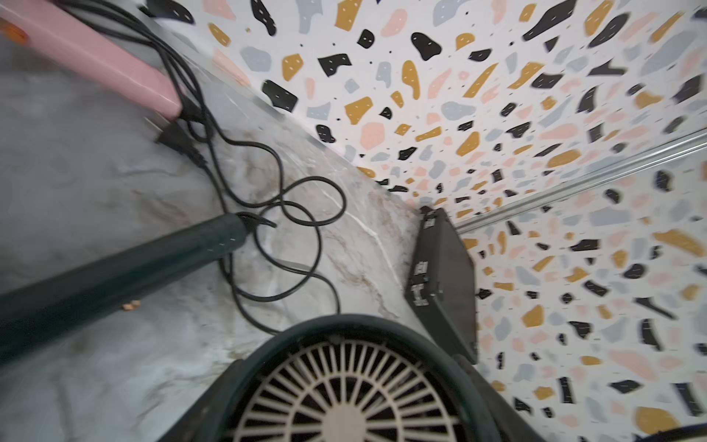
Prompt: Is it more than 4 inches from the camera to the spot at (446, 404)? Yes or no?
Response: no

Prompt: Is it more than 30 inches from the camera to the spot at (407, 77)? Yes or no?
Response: no

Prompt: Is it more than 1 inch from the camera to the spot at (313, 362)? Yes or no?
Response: yes

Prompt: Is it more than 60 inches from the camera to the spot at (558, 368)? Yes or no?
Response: no

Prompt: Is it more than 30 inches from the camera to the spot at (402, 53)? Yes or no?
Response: no

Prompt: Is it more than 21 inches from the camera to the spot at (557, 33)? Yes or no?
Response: no

